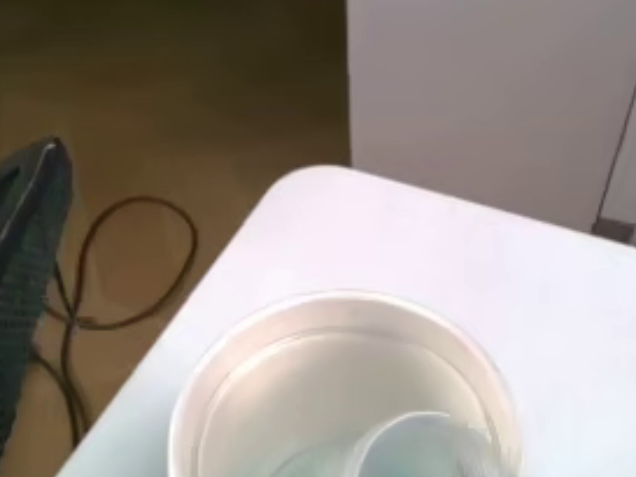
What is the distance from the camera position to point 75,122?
164.4cm

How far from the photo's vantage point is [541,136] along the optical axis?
1.099 meters

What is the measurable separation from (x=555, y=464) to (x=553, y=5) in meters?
0.813

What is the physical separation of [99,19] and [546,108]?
1312mm

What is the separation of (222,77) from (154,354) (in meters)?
1.503

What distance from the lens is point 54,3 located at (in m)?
2.005

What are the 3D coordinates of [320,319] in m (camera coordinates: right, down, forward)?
(0.000, 0.020, 0.190)

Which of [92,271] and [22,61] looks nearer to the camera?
[92,271]

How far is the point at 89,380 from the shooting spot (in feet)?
3.917

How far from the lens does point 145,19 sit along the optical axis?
1916mm

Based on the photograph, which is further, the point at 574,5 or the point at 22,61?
the point at 22,61

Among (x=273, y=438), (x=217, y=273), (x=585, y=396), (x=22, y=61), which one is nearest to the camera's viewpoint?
(x=273, y=438)

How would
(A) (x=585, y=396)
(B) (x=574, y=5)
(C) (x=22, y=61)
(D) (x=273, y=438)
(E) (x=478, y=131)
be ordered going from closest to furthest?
1. (D) (x=273, y=438)
2. (A) (x=585, y=396)
3. (B) (x=574, y=5)
4. (E) (x=478, y=131)
5. (C) (x=22, y=61)

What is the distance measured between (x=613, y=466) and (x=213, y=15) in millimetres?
1820

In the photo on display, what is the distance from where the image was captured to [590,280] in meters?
0.303

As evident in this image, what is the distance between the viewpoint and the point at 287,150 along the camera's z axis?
5.036 feet

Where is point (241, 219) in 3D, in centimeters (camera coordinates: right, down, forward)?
(-14.5, -3.6, 141.2)

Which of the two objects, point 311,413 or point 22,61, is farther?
point 22,61

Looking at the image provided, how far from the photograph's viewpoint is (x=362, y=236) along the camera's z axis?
1.076ft

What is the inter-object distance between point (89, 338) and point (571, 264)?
106.4cm

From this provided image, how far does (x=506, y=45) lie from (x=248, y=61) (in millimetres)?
895

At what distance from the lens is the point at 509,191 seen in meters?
1.185

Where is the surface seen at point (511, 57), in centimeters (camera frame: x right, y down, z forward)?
(25.7, -24.3, 100.3)
